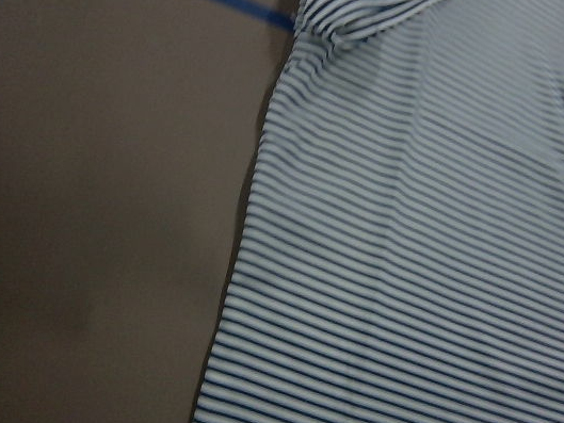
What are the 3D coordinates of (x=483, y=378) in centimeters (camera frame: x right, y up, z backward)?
(11.8, -9.8, -29.1)

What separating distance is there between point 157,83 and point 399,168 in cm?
14.6

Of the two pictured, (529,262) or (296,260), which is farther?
(529,262)

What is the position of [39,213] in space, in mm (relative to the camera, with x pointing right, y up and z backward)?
(-112, -1, -233)

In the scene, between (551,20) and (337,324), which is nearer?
(337,324)

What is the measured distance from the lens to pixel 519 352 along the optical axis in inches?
11.94

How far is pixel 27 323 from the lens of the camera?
22.4cm

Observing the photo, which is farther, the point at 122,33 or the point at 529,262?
the point at 529,262

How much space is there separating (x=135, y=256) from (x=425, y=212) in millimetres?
167

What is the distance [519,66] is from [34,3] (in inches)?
12.01

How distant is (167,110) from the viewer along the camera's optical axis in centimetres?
25.9

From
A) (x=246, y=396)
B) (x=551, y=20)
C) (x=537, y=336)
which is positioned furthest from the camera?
(x=551, y=20)

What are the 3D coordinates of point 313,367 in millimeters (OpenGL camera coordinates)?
(17, -81, -258)

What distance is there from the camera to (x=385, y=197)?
0.289 metres

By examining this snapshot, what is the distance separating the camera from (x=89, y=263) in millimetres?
236

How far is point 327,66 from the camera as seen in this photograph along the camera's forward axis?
0.958 ft

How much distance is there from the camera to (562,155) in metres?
0.342

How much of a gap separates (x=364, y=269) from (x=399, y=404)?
0.075 meters

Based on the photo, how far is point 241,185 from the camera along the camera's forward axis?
10.41 inches

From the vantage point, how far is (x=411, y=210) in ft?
0.962

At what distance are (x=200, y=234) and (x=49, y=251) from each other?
0.070 meters

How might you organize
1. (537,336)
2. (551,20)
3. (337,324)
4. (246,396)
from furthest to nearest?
(551,20), (537,336), (337,324), (246,396)

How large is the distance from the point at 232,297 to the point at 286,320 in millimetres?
30
